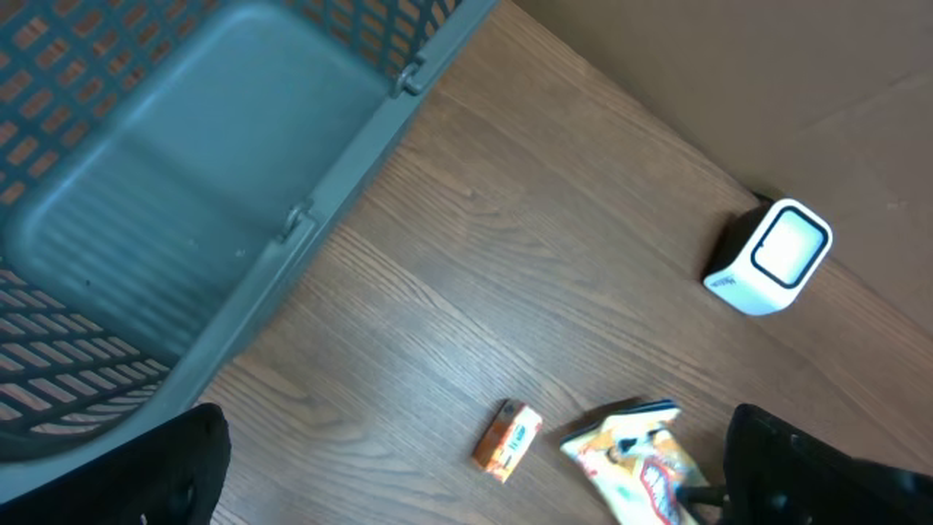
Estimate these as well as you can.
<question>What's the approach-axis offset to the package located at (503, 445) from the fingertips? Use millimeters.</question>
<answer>around 275 mm</answer>
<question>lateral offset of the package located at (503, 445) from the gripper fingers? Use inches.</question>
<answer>right 1.4 in</answer>
